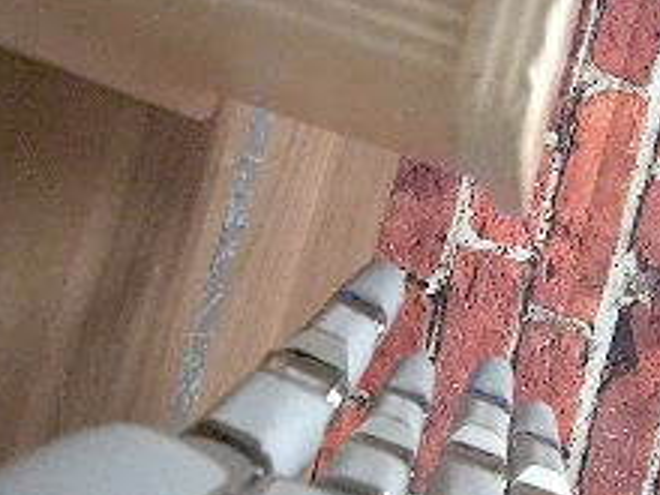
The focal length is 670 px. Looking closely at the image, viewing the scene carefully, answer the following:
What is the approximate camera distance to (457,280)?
0.533 meters

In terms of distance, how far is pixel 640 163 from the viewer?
52.0cm

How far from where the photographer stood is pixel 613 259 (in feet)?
1.684

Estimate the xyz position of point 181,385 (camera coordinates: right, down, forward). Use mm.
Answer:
(-52, 49, 278)

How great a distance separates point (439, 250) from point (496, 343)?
0.082 m

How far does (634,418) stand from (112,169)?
431mm

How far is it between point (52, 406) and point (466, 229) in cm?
38.1

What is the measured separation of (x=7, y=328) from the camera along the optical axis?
187 mm

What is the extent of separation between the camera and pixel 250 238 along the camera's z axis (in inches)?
12.12

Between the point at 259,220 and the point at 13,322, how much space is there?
134 mm

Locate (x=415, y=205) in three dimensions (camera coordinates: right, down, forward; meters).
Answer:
(0.070, -0.031, 0.550)

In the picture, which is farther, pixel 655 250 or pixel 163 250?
pixel 655 250

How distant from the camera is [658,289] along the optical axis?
0.500m

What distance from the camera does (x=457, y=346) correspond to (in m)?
0.523

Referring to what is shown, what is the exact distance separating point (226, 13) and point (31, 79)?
0.103 meters

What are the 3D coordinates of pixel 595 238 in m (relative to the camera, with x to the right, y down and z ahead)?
(0.213, -0.011, 0.519)

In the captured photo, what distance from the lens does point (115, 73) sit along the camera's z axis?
186mm

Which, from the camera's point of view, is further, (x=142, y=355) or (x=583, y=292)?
(x=583, y=292)

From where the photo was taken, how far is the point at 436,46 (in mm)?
77
